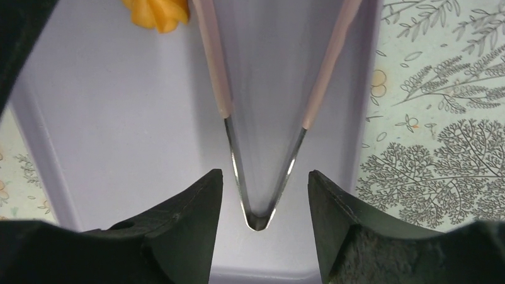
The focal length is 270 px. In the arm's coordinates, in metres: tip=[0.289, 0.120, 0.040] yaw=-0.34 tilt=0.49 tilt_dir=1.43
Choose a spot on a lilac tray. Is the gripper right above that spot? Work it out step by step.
Lilac tray: pixel (119, 120)
Spot straight below the gripper: (270, 150)
Offset right in the picture ≈ -0.102 m
Offset up in the picture ≈ 0.018 m
Picture right, in the arm's axes = (cos(yaw), sin(yaw)) = (cos(-0.34), sin(-0.34)) = (0.943, -0.333)
Picture up, in the arm's axes = (-sin(yaw), cos(yaw)) = (0.333, 0.943)
Move = offset right × picture right + offset up × picture up = -0.102 × (0.943, -0.333) + 0.018 × (0.333, 0.943) = (-0.090, 0.051) m
Target = tip + move = (0.289, 0.120) + (-0.090, 0.051) = (0.199, 0.171) m
Distance to move = √((-0.090)² + 0.051²) = 0.103 m
Lined up (within 0.02 m)? 0.103 ≥ 0.02, so no
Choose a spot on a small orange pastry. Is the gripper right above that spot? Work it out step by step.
Small orange pastry: pixel (157, 5)
Spot straight below the gripper: (270, 150)
Offset right in the picture ≈ -0.058 m
Offset up in the picture ≈ 0.086 m
Picture right, in the arm's axes = (cos(yaw), sin(yaw)) = (cos(-0.34), sin(-0.34)) = (0.943, -0.333)
Picture up, in the arm's axes = (-sin(yaw), cos(yaw)) = (0.333, 0.943)
Move = offset right × picture right + offset up × picture up = -0.058 × (0.943, -0.333) + 0.086 × (0.333, 0.943) = (-0.026, 0.100) m
Target = tip + move = (0.289, 0.120) + (-0.026, 0.100) = (0.263, 0.220) m
Distance to move = √((-0.026)² + 0.100²) = 0.103 m
Lined up (within 0.02 m)? 0.103 ≥ 0.02, so no
